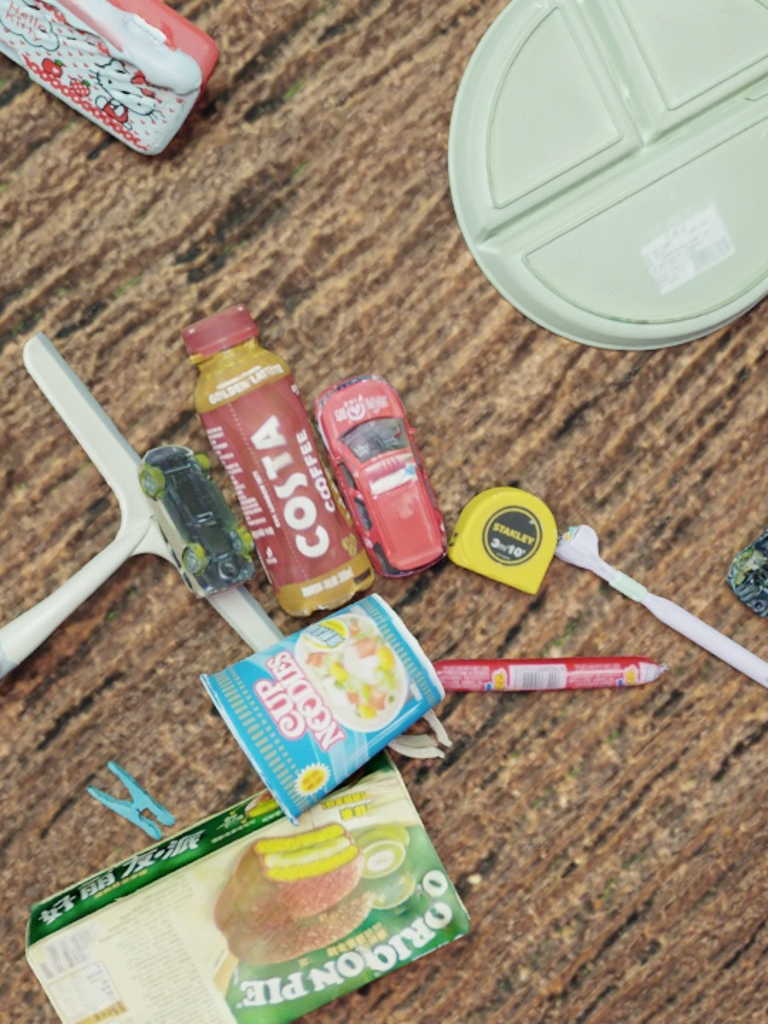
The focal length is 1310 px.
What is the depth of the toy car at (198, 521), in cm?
73.5
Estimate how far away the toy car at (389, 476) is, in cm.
75.1
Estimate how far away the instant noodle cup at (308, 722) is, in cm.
72.4
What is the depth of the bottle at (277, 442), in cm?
73.7
